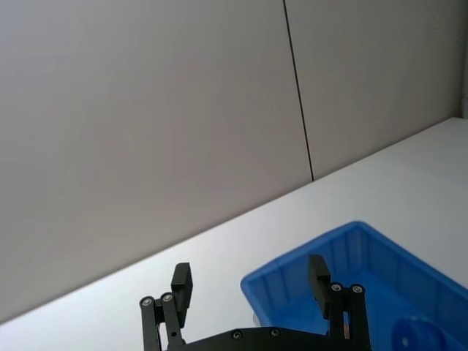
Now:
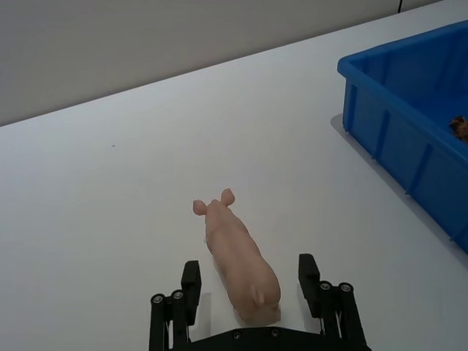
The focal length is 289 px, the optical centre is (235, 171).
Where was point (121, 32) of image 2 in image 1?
[80, 247]
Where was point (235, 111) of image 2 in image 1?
hidden
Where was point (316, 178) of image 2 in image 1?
out of view
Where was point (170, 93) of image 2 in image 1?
[122, 296]
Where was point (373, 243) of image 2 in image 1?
out of view
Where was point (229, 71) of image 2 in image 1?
[175, 262]
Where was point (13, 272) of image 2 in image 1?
out of view
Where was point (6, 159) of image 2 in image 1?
out of view
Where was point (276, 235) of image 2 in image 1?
out of view
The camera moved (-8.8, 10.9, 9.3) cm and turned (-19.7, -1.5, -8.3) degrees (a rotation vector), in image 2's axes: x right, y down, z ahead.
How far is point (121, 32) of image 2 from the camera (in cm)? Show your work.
Match in image 1: (80, 247)
Lens distortion: small
With the camera's turn undone = (80, 247) rotated by (19.7, 1.5, 8.3) degrees = (90, 124)
Shift in y = 124 − 32 = 92 px
Pixels from centre = 124 − 171 = -47 px
Depth = (focal length × move down − pixels from centre × move ahead) / shift = (289 × 10.9 − (-47) × 9.3) / 92 = (3150.1 − (-437.1)) / 92 = 3587.2 / 92 = 39.0 cm
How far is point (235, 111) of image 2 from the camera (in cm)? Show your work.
Match in image 1: hidden, so can't triangulate
Depth ≈ 33.7 cm
